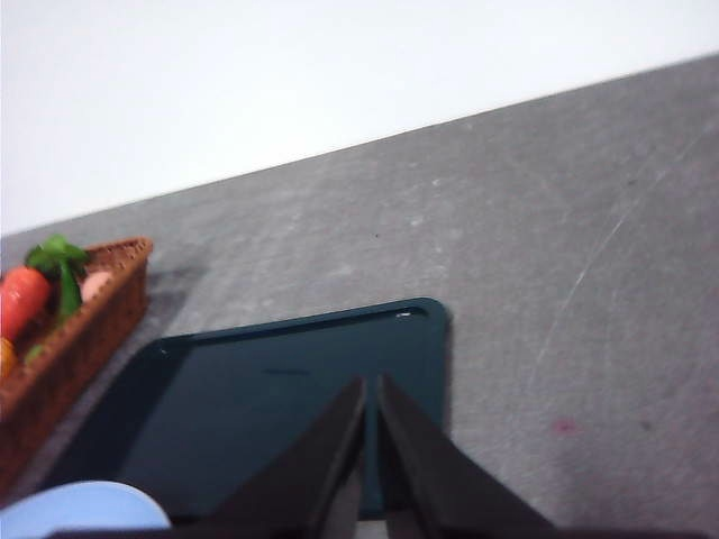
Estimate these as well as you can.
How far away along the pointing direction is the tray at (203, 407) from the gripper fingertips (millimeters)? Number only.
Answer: 188
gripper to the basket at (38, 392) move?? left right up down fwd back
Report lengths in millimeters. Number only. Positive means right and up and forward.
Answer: (-232, -139, 197)
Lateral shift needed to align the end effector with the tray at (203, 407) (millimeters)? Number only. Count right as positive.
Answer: -114
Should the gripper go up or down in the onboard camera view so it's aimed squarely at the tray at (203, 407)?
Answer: down
